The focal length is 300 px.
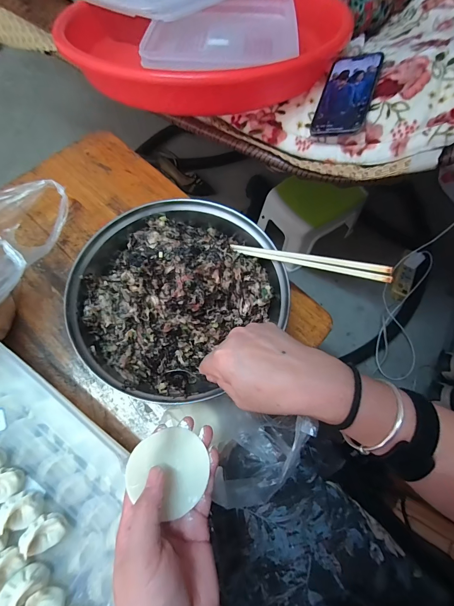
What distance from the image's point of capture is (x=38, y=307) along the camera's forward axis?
1.482ft

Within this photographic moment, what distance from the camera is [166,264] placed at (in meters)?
0.40

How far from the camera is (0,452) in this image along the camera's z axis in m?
0.33

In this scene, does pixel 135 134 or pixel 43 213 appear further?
pixel 135 134

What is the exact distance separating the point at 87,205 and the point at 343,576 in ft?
2.05

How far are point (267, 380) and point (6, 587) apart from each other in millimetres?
311

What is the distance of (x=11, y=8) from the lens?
2.121 ft

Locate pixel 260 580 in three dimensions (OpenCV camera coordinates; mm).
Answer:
(39, 325, 357)

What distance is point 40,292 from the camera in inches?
18.15

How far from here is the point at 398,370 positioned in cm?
92.4

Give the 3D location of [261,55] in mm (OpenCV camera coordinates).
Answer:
(62, -450, 553)

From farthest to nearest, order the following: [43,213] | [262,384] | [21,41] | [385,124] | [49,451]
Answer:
1. [21,41]
2. [43,213]
3. [385,124]
4. [49,451]
5. [262,384]

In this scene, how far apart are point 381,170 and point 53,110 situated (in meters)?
1.50

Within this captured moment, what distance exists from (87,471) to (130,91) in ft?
1.72

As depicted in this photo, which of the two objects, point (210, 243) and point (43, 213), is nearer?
point (210, 243)

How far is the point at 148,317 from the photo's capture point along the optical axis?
1.330ft

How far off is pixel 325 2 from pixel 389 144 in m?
0.33

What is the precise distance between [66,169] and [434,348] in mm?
1107

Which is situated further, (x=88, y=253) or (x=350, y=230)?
(x=350, y=230)

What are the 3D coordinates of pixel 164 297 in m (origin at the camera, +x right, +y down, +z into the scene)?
(-0.085, -0.008, 0.413)

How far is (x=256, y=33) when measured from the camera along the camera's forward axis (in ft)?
1.90

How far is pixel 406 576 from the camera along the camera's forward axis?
1.144ft

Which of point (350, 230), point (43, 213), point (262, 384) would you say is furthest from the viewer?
point (350, 230)
